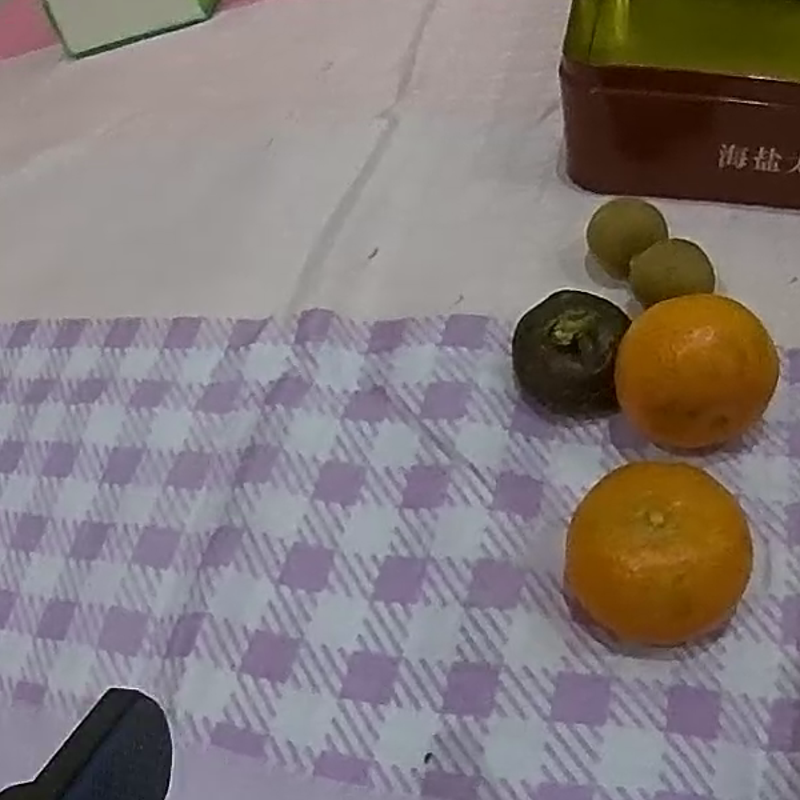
[request] Check whether the width of the orange near column 658, row 544 is under 0.081 meters.
[reply] yes
[request] Depth to the orange near column 658, row 544, please. (Unit: meters)
[reply] roughly 0.181 meters
[request] For the log: distance between the orange near column 658, row 544 and the dark wrinkled fruit near column 570, row 334? (Unit: meters)
[reply] roughly 0.071 meters
[request] what depth is the dark wrinkled fruit near column 570, row 334 at
(Unit: meters)
[reply] roughly 0.225 meters
